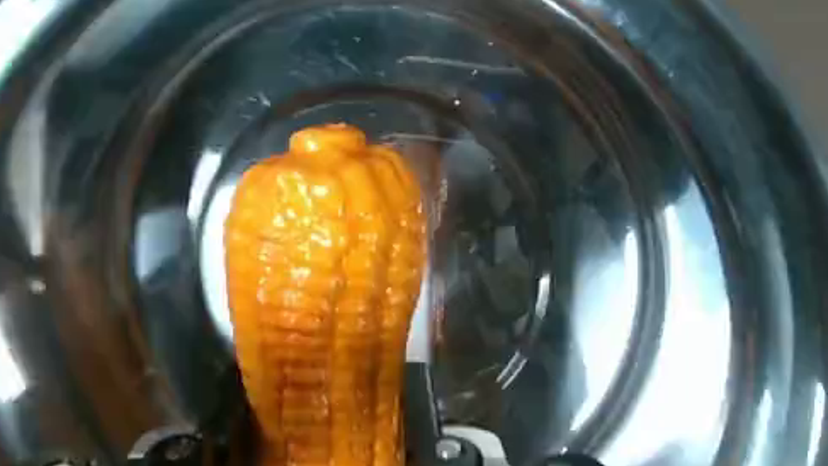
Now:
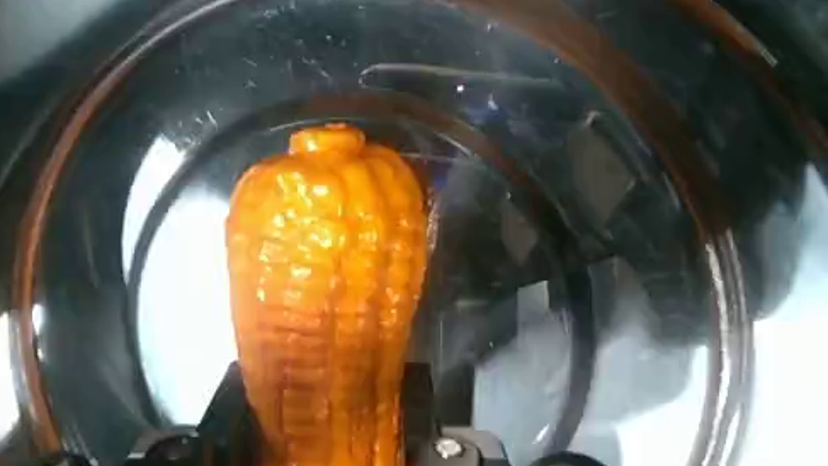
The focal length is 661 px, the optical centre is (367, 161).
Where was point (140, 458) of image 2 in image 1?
on the gripper
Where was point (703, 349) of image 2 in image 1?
[633, 281]
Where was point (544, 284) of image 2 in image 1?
[513, 229]
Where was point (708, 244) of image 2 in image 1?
[640, 203]
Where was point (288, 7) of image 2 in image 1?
[327, 16]
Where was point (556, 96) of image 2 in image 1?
[529, 88]
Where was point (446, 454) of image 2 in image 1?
on the gripper
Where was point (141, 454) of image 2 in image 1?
on the gripper
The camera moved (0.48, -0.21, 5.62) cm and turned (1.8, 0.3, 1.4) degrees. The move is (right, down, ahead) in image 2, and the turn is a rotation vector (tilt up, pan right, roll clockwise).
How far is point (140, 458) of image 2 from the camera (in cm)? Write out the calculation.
In image 1: it moves with the camera, so can't triangulate
Depth ≈ 10.7 cm
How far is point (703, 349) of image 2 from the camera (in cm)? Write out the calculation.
In image 1: (633, 281)
Lens distortion: small
Corrected for the turn = (633, 281) rotated by (-1.8, -0.3, -1.4) degrees = (634, 296)
Disparity in x = 634 − 703 = -69 px
Pixels from centre = 634 − 367 = 267 px
Depth = (focal length × move right − pixels from centre × move ahead) ÷ disparity = (661 × 0.48 − 267 × 5.62) ÷ (-69) = (317.28 − 1500.54) ÷ (-69) = -1183.26 ÷ (-69) = 17.1 cm
